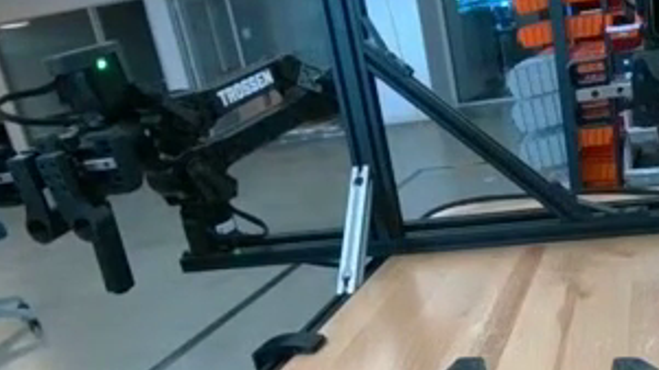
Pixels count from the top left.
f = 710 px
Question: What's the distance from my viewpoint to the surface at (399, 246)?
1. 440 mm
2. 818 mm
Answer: 2. 818 mm

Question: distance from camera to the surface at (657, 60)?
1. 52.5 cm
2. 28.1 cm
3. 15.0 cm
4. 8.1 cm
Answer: 1. 52.5 cm

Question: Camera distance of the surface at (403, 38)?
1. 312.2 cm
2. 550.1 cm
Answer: 2. 550.1 cm

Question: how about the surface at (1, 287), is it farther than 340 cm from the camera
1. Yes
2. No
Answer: 1. Yes

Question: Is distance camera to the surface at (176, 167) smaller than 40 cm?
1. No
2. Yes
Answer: 1. No

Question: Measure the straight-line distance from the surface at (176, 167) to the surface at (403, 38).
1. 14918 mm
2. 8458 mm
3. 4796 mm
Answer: 3. 4796 mm

